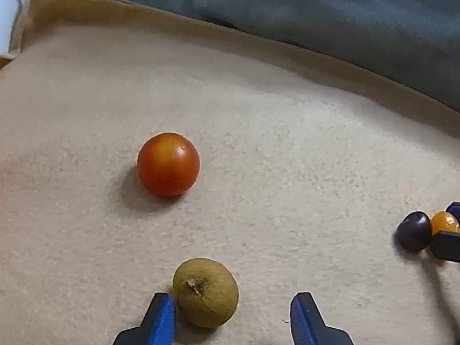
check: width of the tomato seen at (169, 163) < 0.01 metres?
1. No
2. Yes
1. No
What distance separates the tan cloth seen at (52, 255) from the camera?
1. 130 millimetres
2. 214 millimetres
1. 130 millimetres
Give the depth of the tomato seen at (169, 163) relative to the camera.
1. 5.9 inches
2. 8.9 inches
1. 5.9 inches
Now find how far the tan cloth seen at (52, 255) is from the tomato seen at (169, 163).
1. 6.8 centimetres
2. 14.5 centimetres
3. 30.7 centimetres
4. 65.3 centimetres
1. 6.8 centimetres
